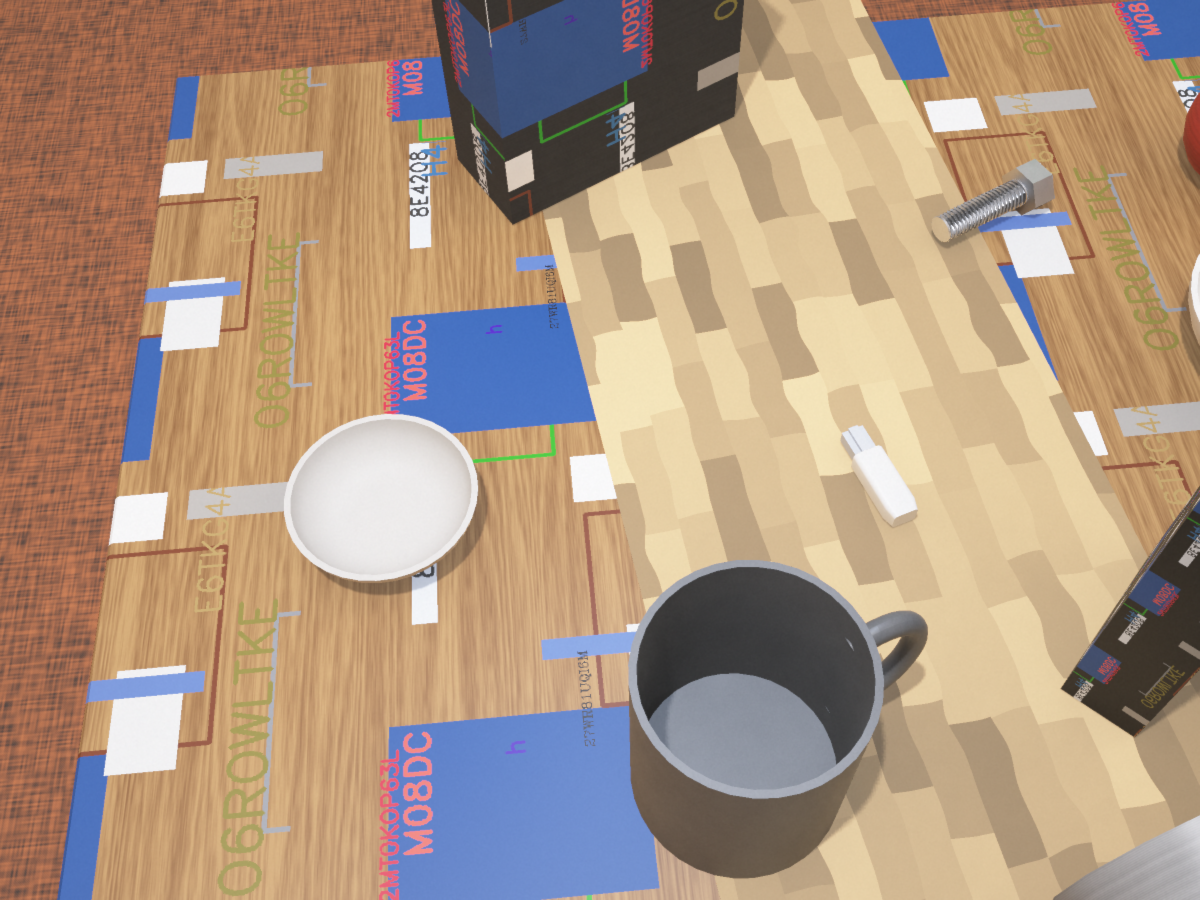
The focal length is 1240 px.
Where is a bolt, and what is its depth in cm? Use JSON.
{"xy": [998, 201], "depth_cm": 68.9}
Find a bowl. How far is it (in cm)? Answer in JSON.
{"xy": [381, 498], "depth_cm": 61.1}
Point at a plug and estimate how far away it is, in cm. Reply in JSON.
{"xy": [879, 477], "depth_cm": 60.0}
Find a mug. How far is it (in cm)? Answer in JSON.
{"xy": [755, 711], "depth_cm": 54.6}
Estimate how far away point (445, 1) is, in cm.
63.1
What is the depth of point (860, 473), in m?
0.607
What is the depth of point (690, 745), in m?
0.539
